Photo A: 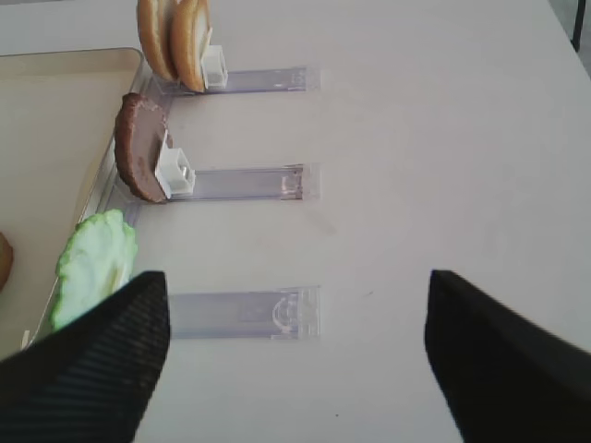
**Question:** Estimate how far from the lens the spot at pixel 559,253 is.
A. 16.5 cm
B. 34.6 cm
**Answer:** B

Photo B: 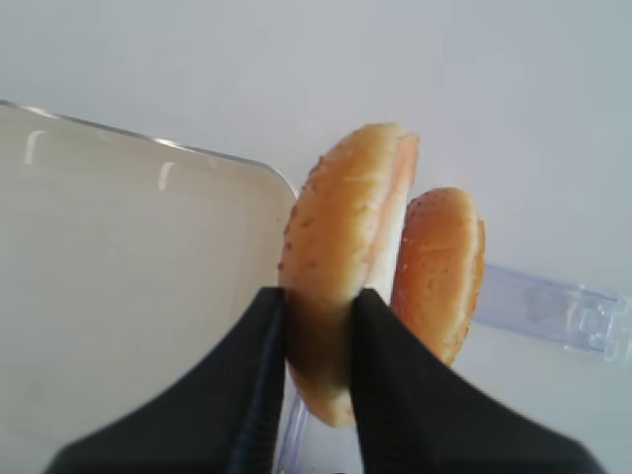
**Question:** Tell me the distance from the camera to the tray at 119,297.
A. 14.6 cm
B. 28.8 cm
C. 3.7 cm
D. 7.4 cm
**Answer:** B

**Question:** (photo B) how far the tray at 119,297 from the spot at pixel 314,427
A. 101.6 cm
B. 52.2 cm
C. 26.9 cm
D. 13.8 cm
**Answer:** D

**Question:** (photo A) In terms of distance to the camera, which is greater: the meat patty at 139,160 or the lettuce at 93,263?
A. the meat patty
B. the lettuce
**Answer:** A

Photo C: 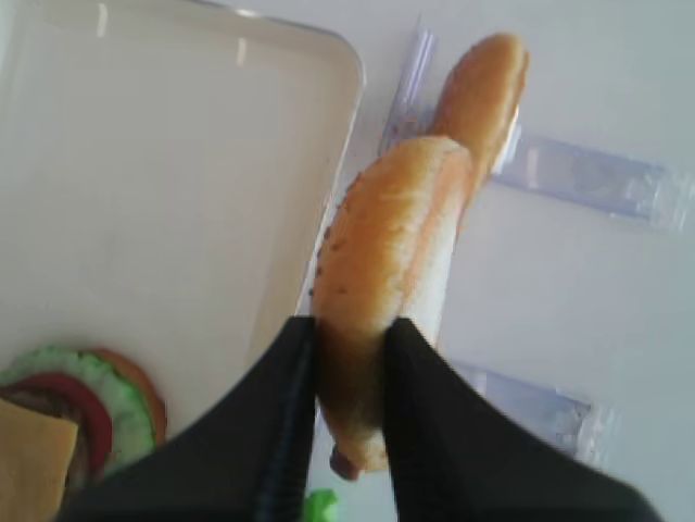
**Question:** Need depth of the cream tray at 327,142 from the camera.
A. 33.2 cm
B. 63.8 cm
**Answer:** A

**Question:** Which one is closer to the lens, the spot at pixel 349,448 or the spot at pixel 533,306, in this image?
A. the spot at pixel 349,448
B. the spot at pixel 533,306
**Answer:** A

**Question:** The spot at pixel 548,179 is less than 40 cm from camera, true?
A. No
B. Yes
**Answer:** B

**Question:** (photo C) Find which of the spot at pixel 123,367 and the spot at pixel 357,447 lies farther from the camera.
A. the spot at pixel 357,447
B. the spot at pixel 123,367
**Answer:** B

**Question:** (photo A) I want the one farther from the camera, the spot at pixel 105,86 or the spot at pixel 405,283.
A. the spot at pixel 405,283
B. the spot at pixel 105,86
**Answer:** B

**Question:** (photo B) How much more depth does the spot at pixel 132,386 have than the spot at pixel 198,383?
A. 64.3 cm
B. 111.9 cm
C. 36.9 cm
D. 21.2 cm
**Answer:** D

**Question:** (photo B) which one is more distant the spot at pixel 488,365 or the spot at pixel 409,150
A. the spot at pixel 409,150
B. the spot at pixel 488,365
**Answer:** B

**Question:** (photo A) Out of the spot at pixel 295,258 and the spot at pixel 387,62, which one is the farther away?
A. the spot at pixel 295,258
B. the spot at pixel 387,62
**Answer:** B

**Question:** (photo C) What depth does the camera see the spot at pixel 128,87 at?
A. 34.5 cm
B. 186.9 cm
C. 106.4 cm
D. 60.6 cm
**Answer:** A

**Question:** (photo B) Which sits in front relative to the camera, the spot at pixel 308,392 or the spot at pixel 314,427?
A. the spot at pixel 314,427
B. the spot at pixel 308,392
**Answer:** B

